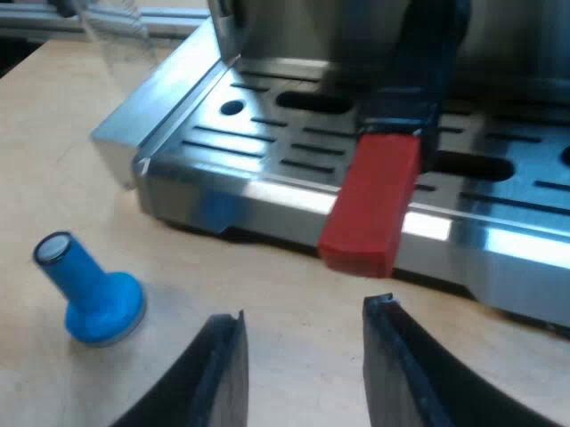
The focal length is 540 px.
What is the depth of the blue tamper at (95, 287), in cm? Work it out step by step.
Real span ≈ 7.3 cm
Edge pixels: (69, 232), (119, 338)
Apparent span = √((119 − 69)² + (338 − 232)²) = 117 px
Depth = focal length × real span ÷ apparent span = 540 × 7.3 ÷ 117 = 33.7 cm
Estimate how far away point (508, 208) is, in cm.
26.8
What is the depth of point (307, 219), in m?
0.310
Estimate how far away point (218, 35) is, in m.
0.411
